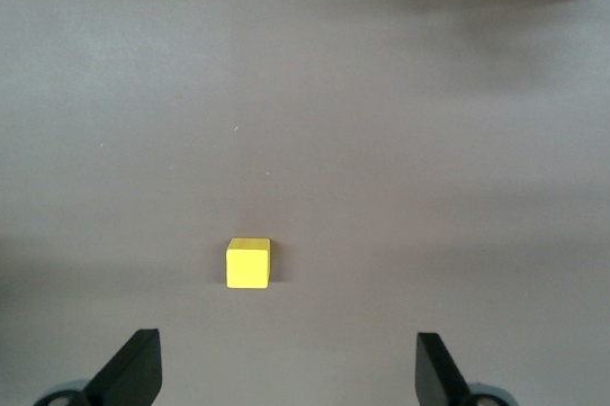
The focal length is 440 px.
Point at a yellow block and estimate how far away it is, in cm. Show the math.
Pixel: (247, 253)
Endpoints: (248, 238), (248, 288)
Span in pixels = 288 - 238 = 50 px
Actual span ~ 6.2 cm
Depth = focal length * actual span / span in pixels = 440 * 6.2 / 50 = 54.6 cm
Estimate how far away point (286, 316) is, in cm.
59.1
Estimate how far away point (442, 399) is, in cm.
11.6
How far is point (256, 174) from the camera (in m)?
0.55
